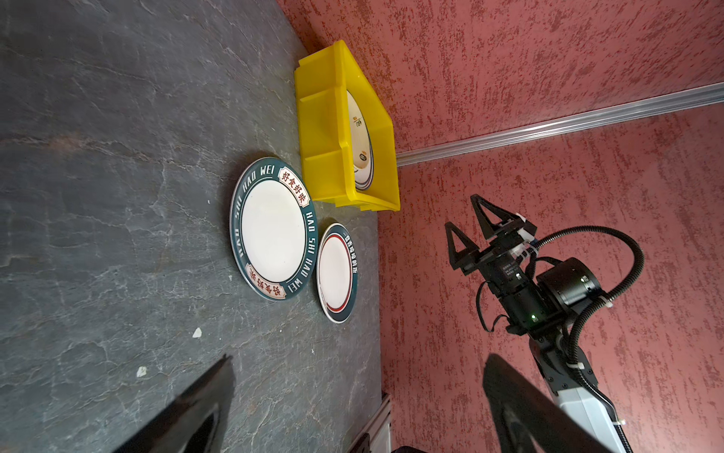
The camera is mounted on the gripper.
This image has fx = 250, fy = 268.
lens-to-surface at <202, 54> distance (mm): 277
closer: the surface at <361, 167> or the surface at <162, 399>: surface at <162, 399>
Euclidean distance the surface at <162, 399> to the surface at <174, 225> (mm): 136
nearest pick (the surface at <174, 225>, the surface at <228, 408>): surface at <228, 408>
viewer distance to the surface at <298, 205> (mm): 409
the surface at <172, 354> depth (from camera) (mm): 220
